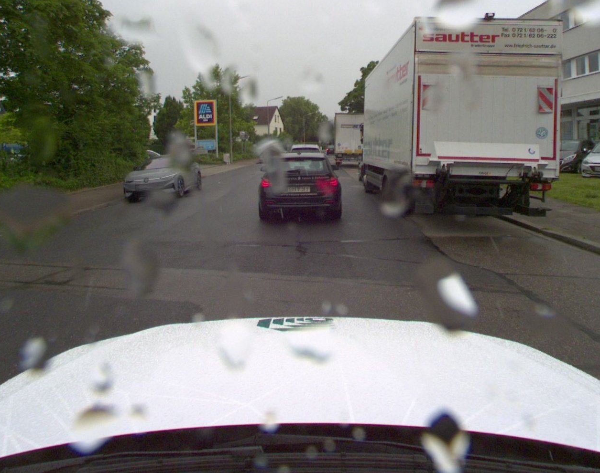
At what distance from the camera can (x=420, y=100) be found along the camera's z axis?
7.96 m

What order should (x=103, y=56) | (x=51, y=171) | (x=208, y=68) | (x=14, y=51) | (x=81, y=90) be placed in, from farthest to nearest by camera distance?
(x=208, y=68) > (x=81, y=90) > (x=103, y=56) > (x=51, y=171) > (x=14, y=51)

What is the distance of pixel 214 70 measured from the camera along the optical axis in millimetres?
53935

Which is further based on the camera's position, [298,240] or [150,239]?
[298,240]

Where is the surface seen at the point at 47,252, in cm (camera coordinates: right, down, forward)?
(-389, 22, 718)

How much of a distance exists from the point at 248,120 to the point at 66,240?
57.5 m

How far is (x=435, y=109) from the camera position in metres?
7.91

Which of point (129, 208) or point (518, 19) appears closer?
point (518, 19)

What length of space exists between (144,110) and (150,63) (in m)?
3.05

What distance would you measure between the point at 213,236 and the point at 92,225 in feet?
10.8

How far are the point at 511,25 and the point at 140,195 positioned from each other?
11894 mm

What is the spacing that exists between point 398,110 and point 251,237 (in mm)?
3921

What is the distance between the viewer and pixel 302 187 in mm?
9135

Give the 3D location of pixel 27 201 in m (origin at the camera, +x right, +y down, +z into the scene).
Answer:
(-8.40, -1.07, 14.07)

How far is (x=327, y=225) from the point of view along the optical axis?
9.32 metres

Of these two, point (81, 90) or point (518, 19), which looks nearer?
point (518, 19)

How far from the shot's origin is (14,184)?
1361cm

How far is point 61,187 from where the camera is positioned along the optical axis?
16.2m

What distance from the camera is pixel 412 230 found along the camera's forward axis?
28.9 feet

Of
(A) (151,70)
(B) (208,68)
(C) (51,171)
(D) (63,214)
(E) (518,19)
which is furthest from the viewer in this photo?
(B) (208,68)

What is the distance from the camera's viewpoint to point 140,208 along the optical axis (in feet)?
41.6

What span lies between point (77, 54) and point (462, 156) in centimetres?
1908

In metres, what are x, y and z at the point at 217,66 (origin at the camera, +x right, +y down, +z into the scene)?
(-10.22, -20.45, 53.65)
